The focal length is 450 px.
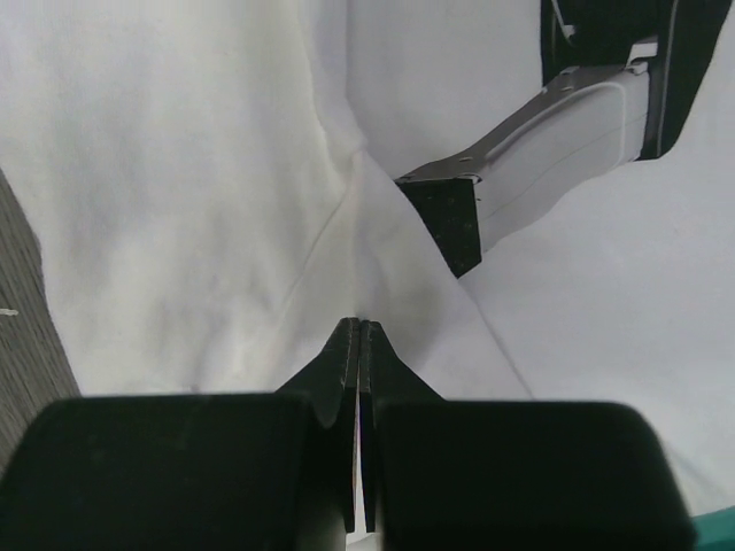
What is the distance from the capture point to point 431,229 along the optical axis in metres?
0.160

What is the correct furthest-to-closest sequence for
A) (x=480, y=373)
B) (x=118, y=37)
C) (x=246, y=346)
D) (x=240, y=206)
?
(x=480, y=373) > (x=246, y=346) > (x=240, y=206) > (x=118, y=37)

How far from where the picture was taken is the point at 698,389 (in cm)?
22.1

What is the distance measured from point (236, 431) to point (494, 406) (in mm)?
19

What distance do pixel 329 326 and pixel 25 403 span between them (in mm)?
118

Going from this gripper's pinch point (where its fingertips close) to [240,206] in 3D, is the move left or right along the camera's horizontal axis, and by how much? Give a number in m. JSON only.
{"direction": "left", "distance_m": 0.039}

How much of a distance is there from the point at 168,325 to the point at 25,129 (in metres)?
0.071

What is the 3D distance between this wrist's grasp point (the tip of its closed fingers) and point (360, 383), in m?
0.059

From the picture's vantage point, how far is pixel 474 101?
0.467 ft

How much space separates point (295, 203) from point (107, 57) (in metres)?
0.065

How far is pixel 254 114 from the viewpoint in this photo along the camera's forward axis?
0.434 ft

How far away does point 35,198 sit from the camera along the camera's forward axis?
0.130 m

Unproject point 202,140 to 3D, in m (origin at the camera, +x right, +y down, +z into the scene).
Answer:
(-0.050, -0.040, 0.134)

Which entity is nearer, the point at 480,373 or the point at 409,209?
the point at 409,209

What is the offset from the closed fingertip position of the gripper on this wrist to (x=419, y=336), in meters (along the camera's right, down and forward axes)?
(0.022, 0.005, 0.021)

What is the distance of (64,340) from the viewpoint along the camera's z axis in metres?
0.146

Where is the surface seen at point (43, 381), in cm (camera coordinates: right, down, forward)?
(-12.1, 4.0, 16.5)

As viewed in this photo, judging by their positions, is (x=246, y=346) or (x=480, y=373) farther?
(x=480, y=373)

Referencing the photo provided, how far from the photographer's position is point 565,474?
31 mm

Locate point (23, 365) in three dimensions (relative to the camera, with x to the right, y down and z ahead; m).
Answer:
(-0.125, 0.033, 0.160)

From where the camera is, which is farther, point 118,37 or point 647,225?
point 647,225

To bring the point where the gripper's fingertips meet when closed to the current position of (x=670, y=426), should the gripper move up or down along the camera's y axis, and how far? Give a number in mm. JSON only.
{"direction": "down", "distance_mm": 61}

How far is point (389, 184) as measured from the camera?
0.146m

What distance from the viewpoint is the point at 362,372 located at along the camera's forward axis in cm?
9.6

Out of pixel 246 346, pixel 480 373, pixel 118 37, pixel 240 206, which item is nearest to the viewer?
pixel 118 37

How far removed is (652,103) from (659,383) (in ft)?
0.442

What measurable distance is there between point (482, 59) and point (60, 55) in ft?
0.391
